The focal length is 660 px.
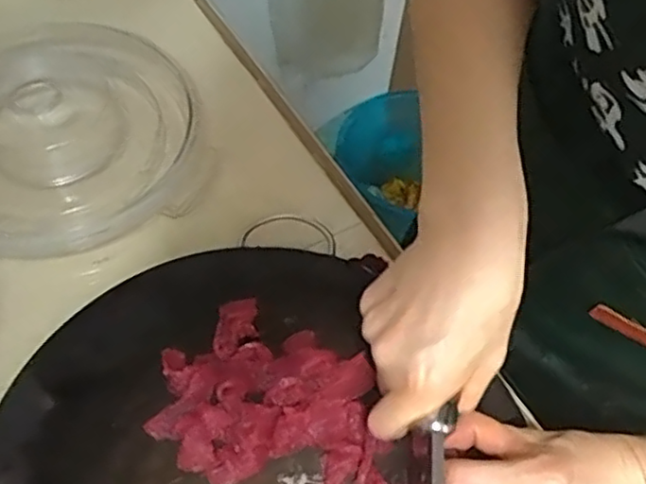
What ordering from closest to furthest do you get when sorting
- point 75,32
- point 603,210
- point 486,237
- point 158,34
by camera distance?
point 486,237 → point 603,210 → point 75,32 → point 158,34

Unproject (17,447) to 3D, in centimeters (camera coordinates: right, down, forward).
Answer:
(-18.3, 12.3, 38.8)

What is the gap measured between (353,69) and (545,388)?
742 mm

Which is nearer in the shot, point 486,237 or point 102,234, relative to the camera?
point 486,237

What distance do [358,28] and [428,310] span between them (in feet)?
2.656

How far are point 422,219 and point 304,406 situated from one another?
14.0cm

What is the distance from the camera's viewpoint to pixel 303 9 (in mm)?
971

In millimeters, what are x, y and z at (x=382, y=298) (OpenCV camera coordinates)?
(33, 31, 366)

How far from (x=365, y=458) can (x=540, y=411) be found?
0.687 ft

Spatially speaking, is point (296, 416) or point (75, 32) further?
point (75, 32)

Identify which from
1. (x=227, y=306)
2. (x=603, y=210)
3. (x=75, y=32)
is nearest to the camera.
(x=603, y=210)

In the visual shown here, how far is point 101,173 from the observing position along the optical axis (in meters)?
0.554

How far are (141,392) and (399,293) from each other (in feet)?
0.595

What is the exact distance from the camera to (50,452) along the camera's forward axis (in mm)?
387

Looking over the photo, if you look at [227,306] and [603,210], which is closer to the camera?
[603,210]

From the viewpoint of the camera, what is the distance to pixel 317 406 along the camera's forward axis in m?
0.411

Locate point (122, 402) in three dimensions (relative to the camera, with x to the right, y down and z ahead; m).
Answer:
(-0.127, 0.101, 0.412)

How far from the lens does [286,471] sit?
399mm

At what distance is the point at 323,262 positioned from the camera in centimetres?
48.6

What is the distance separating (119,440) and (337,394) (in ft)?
0.449

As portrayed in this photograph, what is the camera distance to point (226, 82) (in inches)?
30.93

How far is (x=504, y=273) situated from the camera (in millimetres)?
338

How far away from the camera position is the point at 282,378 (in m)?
0.418
